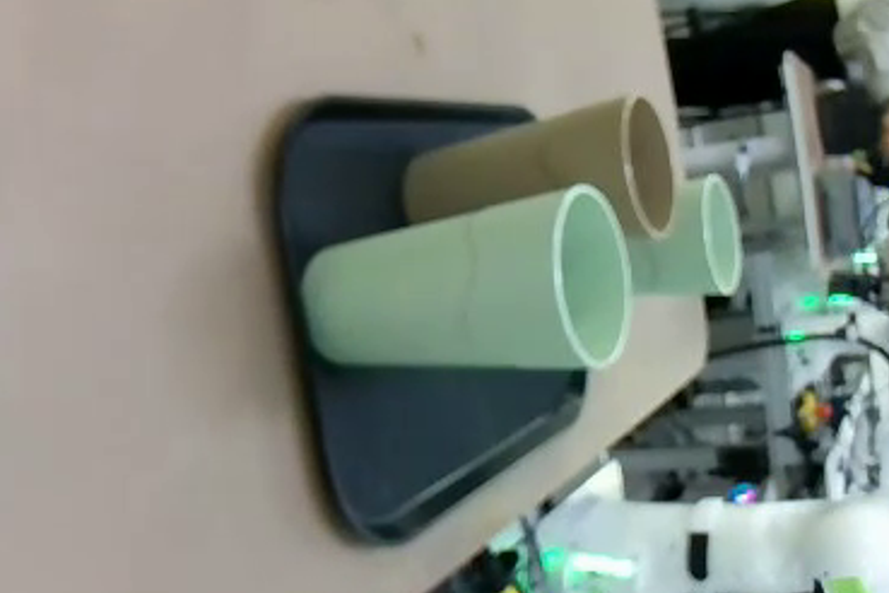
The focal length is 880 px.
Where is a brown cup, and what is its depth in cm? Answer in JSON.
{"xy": [608, 148], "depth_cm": 47.9}
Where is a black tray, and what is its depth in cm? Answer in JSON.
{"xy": [410, 439], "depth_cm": 54.4}
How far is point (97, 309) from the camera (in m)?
0.354
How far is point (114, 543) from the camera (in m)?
0.346
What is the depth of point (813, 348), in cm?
233.9
